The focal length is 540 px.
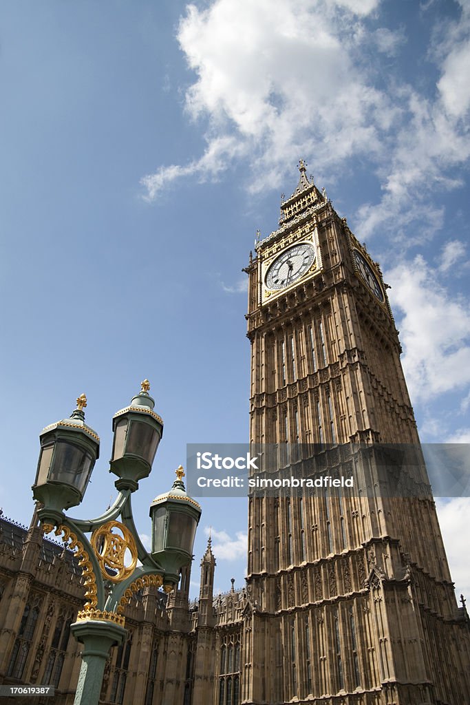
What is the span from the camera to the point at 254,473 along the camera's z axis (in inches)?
1448

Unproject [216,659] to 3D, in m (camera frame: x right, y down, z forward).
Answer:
(-1.13, 18.62, 32.75)

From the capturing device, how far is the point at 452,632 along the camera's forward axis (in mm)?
29453

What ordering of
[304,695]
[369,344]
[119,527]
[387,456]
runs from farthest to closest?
1. [369,344]
2. [387,456]
3. [304,695]
4. [119,527]

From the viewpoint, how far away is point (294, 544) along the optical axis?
3192cm

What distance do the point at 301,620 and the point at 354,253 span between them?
29554mm

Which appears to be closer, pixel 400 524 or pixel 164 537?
pixel 164 537

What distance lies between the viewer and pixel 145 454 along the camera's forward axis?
9.13 meters

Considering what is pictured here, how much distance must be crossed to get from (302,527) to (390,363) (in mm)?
17122

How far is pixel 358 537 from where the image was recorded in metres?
28.9

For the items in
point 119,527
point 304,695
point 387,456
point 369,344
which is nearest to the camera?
point 119,527

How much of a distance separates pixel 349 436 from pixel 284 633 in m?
11.4

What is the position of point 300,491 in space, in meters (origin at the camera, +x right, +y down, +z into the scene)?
(4.07, 8.68, 33.59)

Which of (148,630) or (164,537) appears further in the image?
(148,630)

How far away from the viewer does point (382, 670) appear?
2392 centimetres

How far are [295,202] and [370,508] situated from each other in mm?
38384

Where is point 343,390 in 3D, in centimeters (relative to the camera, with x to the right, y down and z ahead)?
(708, 246, 3531)

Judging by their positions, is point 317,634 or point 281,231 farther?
point 281,231

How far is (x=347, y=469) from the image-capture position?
31.8 meters

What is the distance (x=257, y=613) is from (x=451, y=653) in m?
10.4

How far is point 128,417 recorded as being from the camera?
9.39 m

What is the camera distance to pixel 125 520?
8.51m

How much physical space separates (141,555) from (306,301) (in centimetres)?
3540
